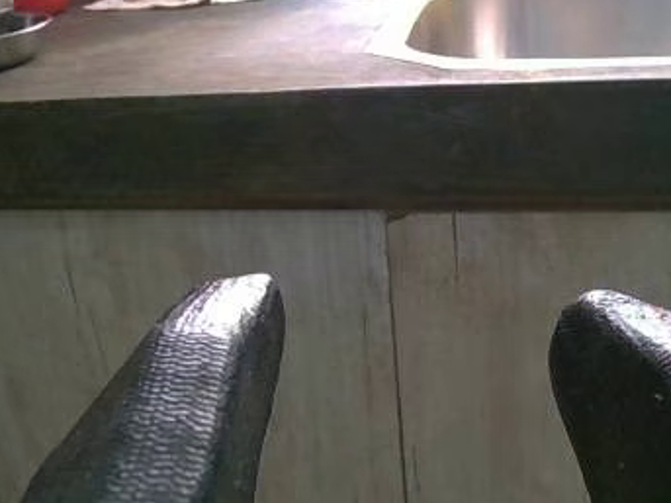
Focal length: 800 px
does point (157, 453) sit closer to the lens than point (85, 224) does Yes.
So how far away from us is point (85, 300) in this picture? I need it in millimetres. Just the number. 676
Give the depth of point (372, 251) relative to the camera. I need it in millimetres. Just the number. 589
